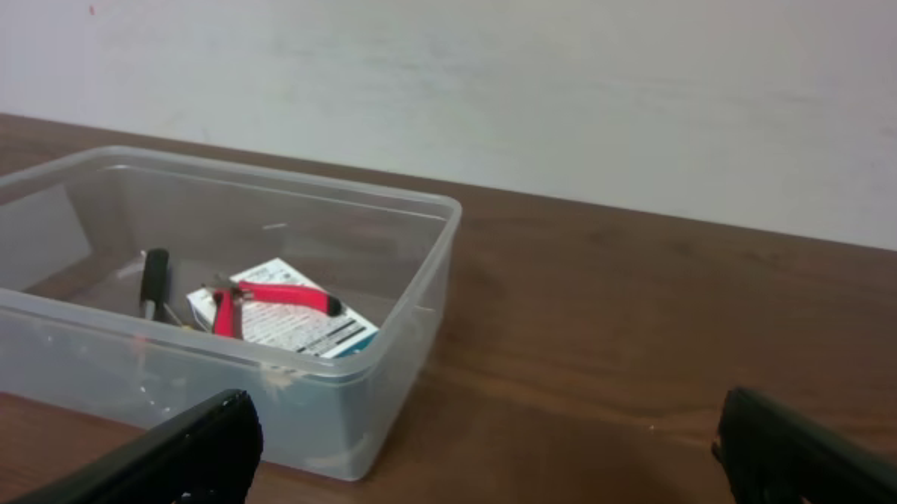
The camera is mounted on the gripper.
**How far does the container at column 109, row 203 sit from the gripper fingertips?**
approximately 44 cm

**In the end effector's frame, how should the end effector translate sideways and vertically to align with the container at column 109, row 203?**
left: 31 cm / down: 6 cm

